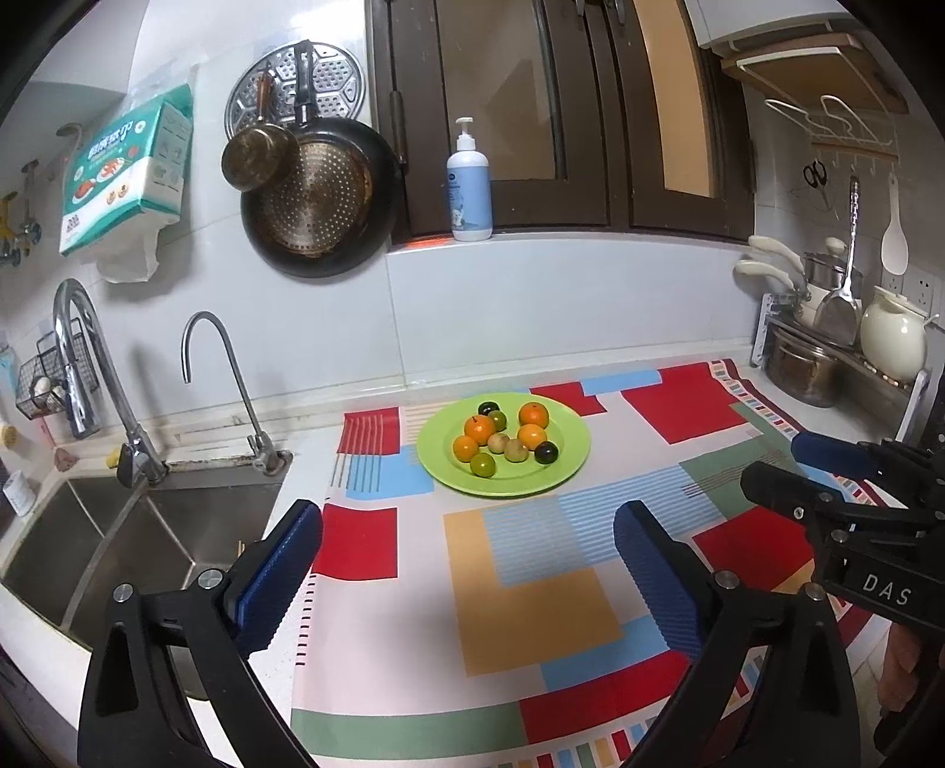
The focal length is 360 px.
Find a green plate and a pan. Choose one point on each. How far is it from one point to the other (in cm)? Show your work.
Green plate: pixel (569, 433), depth: about 45.7 cm
Pan: pixel (329, 214), depth: about 38.2 cm
Gap across the image: about 40.5 cm
Depth gap = 45.7 - 38.2 = 7.5 cm
Straight-line distance = sqrt(gap across the image^2 + depth gap^2) = sqrt(40.5^2 + 7.5^2) = 41.2 cm
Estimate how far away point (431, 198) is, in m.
0.48
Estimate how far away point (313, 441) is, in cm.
51.7
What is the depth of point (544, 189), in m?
0.50
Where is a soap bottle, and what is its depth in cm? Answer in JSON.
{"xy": [467, 166], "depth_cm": 41.5}
